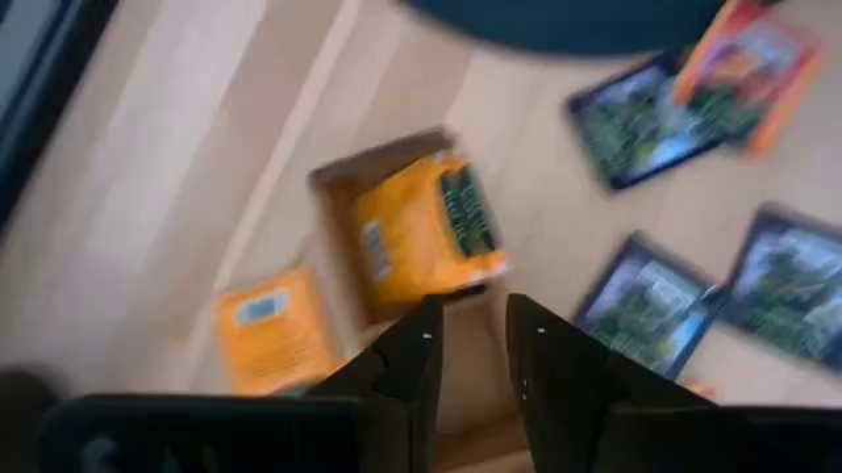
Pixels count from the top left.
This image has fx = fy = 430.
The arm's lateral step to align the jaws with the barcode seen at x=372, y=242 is 39 mm left.
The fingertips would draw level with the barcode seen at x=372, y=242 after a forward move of 123 mm.
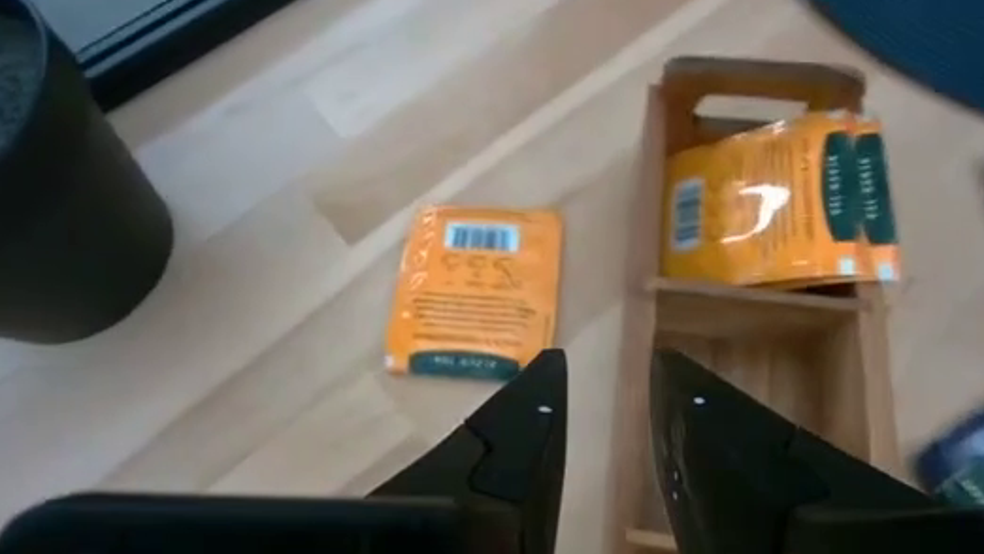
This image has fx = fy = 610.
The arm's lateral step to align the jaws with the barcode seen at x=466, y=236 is 39 mm left.
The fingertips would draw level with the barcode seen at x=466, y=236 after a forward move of 150 mm.
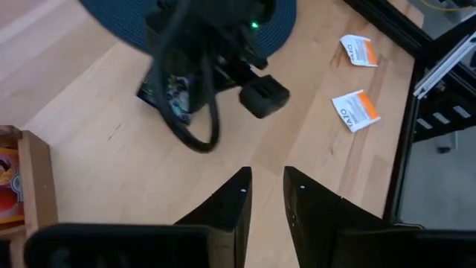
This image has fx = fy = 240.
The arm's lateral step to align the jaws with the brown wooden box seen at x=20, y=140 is 201 mm left.
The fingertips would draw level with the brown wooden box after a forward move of 96 mm.
